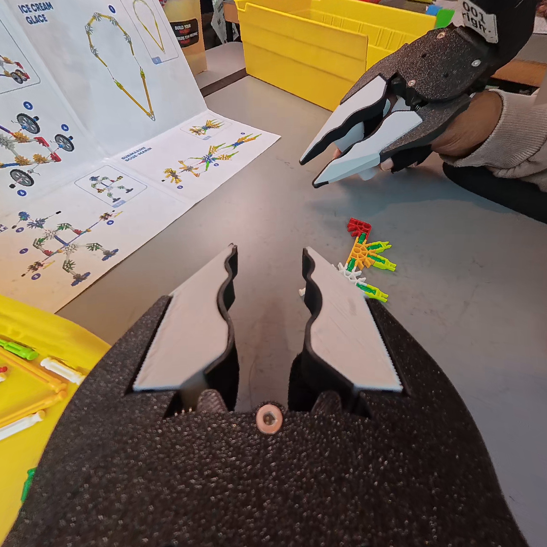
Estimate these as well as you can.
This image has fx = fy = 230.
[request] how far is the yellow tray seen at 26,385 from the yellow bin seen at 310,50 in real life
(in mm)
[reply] About 528 mm, straight-line.
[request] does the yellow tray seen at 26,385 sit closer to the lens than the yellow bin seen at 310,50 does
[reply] Yes.
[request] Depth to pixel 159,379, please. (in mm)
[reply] Around 64 mm.
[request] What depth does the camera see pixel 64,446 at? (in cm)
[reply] It's about 5 cm away.
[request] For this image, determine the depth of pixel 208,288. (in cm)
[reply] Roughly 10 cm from the viewpoint.
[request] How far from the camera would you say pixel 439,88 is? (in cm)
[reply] Roughly 19 cm from the viewpoint.
